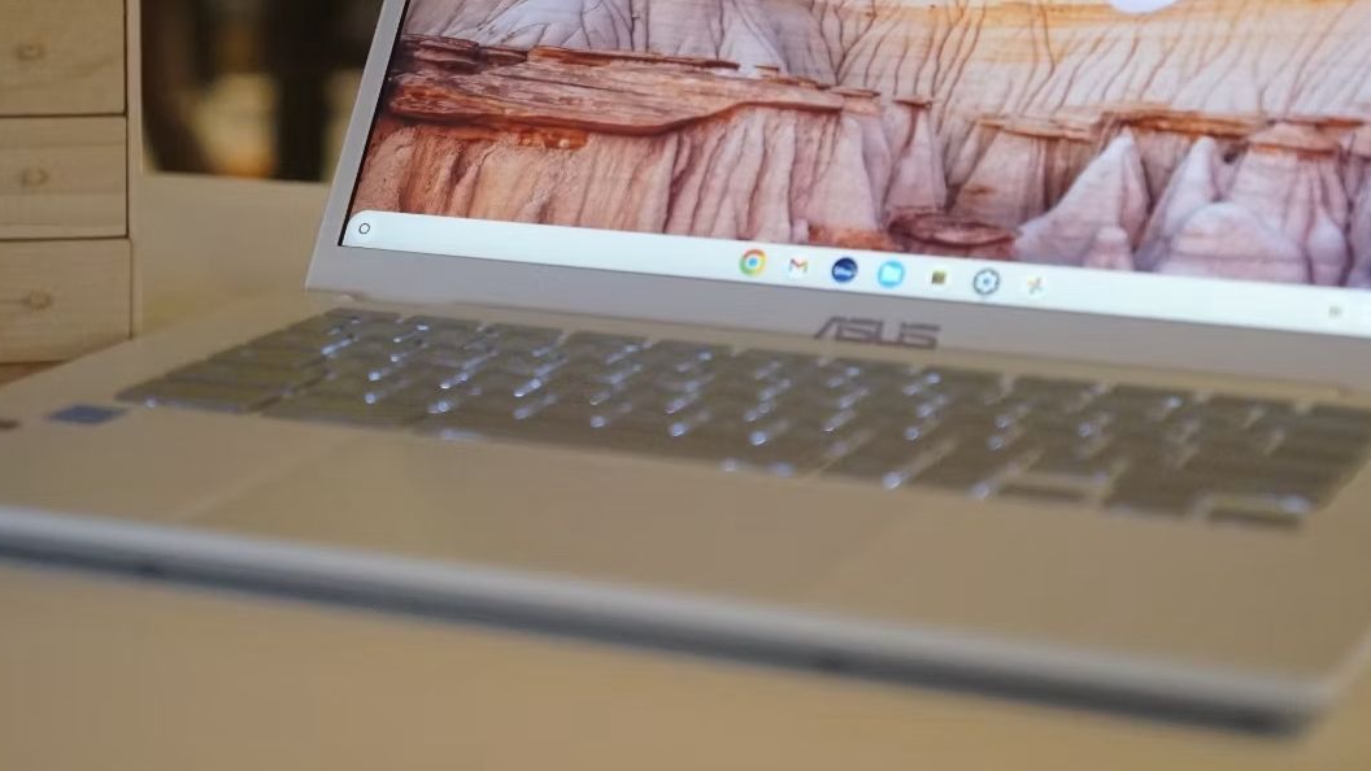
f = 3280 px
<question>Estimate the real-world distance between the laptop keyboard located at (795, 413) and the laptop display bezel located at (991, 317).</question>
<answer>Roughly 79 millimeters.</answer>
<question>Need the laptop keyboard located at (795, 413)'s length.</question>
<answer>Roughly 270 millimeters.</answer>
